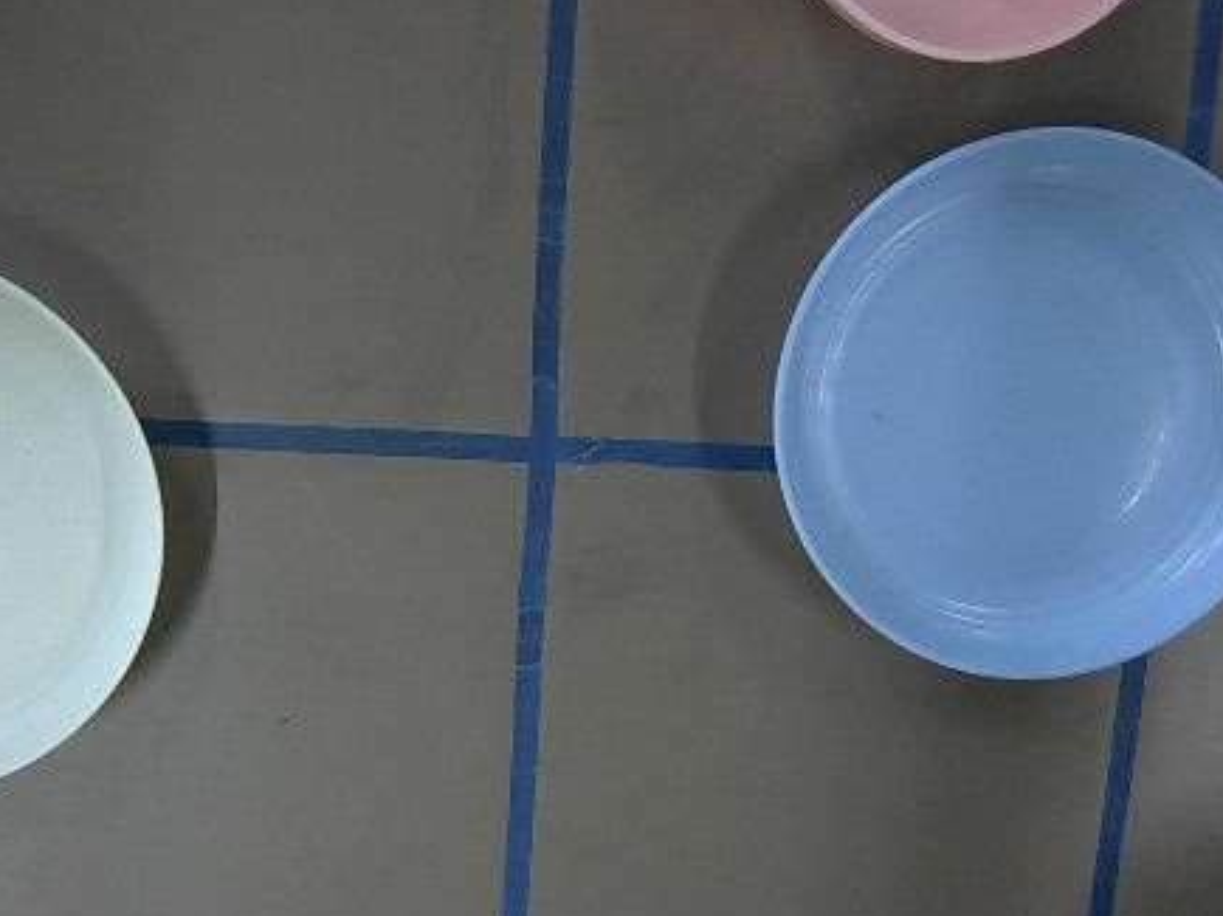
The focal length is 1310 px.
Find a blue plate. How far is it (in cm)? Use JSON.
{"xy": [1046, 401], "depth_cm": 49.5}
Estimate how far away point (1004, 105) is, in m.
0.483
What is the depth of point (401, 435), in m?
0.493
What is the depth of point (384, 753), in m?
0.511
